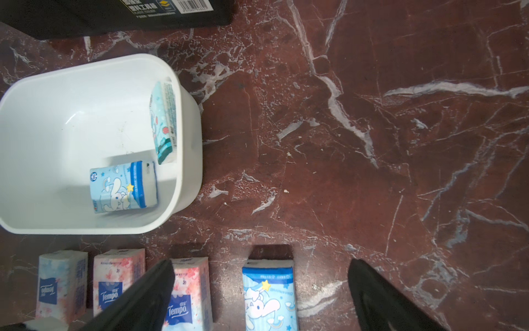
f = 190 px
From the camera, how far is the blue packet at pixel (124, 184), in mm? 218 millimetres.
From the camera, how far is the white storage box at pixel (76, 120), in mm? 272 millimetres.
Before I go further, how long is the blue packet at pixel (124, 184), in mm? 76 millimetres.
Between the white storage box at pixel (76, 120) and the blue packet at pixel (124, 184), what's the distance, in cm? 14.8 centimetres.
